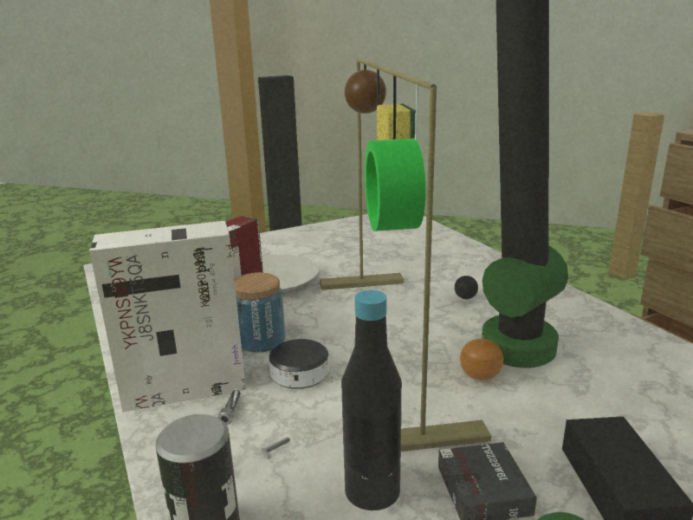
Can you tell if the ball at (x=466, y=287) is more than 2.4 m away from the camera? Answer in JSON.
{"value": false}
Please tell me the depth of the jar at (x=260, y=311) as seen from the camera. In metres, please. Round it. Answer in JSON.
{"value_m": 0.87}
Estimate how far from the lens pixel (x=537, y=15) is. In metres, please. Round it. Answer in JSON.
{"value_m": 0.71}
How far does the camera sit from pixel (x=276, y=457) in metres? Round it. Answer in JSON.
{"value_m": 0.68}
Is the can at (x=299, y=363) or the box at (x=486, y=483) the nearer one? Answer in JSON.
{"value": "box"}
